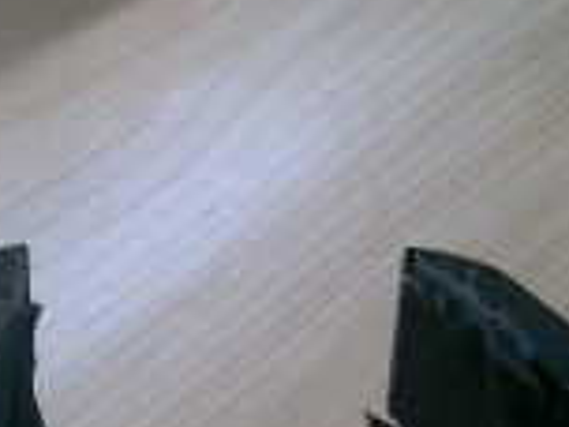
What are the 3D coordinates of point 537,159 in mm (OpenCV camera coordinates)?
(76, -16, 272)

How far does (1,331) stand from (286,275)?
0.15 m

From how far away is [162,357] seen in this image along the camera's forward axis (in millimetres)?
210

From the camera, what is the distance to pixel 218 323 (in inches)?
8.60

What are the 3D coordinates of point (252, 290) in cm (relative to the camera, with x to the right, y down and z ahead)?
(-0.9, 2.1, 22.6)

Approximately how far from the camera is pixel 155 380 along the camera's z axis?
0.21m

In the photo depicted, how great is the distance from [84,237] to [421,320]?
5.26 inches

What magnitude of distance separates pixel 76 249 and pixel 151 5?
8.4cm

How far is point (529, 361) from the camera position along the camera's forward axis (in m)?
0.08

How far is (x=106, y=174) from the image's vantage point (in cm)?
22.7

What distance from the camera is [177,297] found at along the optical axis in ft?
0.71

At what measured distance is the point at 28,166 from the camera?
220mm

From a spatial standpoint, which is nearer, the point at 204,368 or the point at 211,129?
the point at 204,368

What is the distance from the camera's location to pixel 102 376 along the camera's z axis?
0.20m

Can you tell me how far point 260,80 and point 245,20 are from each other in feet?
0.07

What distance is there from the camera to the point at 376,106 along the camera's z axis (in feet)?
0.86

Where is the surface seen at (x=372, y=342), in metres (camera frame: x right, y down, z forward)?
(0.023, 0.036, 0.230)

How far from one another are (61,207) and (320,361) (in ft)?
0.27

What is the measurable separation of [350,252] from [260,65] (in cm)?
6.4

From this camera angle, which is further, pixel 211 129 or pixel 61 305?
pixel 211 129
